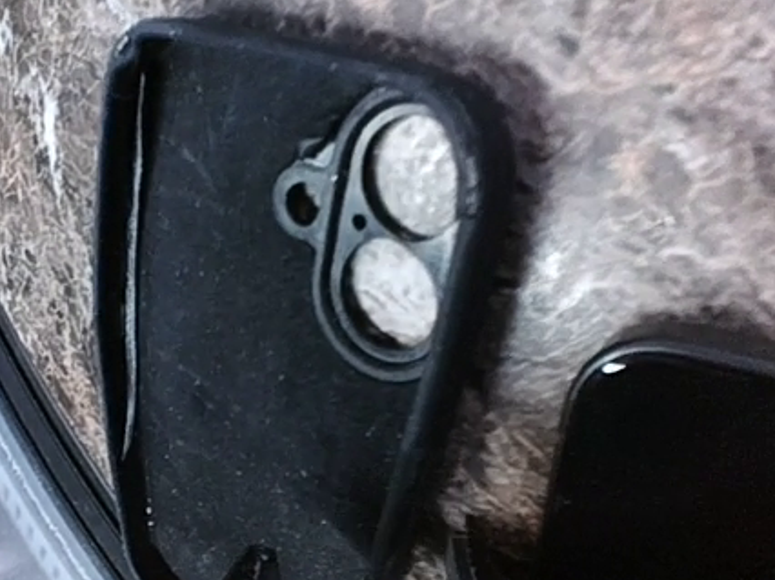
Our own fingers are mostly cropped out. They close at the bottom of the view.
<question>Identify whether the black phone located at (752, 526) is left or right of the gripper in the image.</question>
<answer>The lateral correction needed for the black phone located at (752, 526) is to the right.</answer>
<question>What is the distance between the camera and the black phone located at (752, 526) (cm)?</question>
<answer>The distance between the lens and the black phone located at (752, 526) is 5.9 centimeters.</answer>
